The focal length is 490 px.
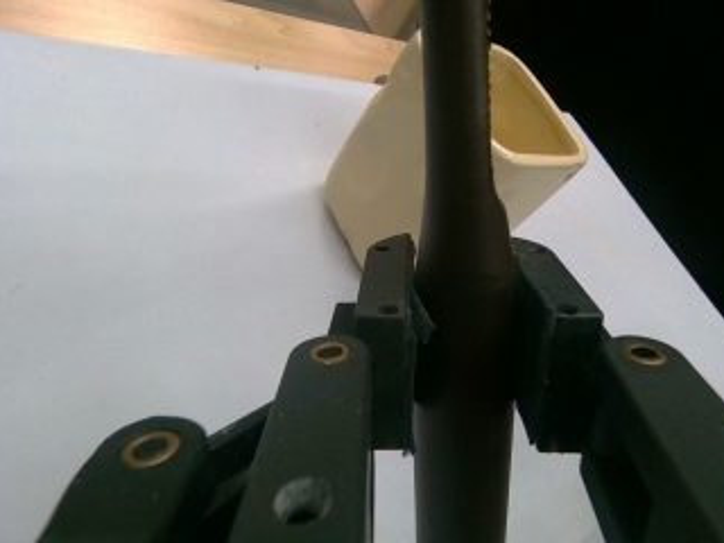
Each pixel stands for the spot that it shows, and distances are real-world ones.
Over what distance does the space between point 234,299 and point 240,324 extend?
0.042 ft

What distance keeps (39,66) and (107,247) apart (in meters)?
0.110

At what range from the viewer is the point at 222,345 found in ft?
0.718

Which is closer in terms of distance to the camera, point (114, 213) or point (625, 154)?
point (114, 213)

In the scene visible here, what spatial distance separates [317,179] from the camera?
304mm

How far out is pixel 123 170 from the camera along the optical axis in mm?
245

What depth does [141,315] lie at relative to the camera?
0.691 ft

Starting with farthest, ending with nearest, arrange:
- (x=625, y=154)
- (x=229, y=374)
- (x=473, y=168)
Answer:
1. (x=625, y=154)
2. (x=229, y=374)
3. (x=473, y=168)

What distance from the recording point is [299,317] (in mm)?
244

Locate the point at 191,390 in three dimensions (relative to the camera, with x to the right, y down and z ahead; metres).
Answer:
(-0.068, 0.047, 0.202)

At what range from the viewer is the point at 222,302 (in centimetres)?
23.0

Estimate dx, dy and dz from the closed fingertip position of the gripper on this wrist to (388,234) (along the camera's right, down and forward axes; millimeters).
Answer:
(-6, -21, 137)

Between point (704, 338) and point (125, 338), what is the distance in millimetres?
471

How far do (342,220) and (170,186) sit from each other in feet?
0.291

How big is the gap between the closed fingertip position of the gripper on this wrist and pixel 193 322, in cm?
14.3

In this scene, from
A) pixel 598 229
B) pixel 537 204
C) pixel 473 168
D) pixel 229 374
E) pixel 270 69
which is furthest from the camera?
pixel 598 229

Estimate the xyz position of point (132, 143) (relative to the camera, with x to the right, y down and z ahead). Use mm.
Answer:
(-114, -64, 256)

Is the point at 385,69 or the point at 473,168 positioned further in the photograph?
the point at 385,69

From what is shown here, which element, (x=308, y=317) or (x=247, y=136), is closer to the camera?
(x=308, y=317)

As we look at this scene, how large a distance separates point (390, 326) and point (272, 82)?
29.8 cm

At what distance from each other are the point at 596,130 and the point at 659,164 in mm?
191

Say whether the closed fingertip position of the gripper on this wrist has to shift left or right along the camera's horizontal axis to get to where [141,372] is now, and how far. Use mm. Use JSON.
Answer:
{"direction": "left", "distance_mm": 105}

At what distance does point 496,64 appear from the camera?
260 mm

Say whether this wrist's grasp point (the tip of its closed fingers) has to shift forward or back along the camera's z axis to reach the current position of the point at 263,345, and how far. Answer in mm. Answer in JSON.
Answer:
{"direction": "forward", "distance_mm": 117}

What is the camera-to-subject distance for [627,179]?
115.9 cm

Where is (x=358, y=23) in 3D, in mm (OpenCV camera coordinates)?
(-9, -975, 1935)

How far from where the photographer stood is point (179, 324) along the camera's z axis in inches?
8.49
